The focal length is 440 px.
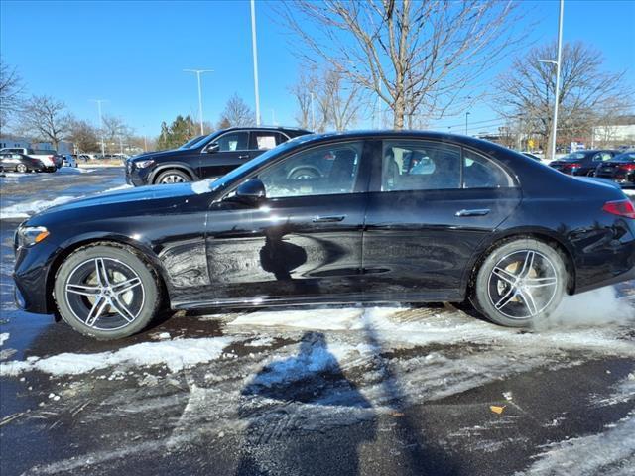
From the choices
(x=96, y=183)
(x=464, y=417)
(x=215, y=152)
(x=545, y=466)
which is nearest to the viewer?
(x=545, y=466)

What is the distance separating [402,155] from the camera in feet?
11.7

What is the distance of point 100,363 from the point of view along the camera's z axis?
121 inches

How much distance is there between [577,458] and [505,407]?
0.47m

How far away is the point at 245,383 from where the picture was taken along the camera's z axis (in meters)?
2.78

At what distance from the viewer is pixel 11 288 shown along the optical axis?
15.7 feet

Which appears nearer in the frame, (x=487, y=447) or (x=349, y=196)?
(x=487, y=447)

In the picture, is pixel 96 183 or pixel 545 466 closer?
pixel 545 466

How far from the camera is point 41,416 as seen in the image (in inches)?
97.3

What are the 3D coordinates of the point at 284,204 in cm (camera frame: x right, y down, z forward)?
(-25, -25, 335)

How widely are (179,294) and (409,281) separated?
180 centimetres

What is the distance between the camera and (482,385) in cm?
274

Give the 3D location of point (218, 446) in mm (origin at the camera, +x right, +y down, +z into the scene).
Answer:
(-491, 1038, 2193)

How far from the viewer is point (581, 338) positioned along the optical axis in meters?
3.42

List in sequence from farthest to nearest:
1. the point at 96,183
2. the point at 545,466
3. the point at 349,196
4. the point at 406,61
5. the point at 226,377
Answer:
the point at 96,183
the point at 406,61
the point at 349,196
the point at 226,377
the point at 545,466

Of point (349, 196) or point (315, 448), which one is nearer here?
point (315, 448)

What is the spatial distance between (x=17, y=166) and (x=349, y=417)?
35.7 meters

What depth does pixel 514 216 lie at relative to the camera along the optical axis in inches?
137

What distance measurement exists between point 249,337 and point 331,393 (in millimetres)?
1024

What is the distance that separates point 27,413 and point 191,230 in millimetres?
1503

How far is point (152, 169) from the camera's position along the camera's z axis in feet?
30.6

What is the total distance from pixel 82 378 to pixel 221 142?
7.31 m

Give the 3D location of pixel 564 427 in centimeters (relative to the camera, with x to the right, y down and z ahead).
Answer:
(130, 100, 233)
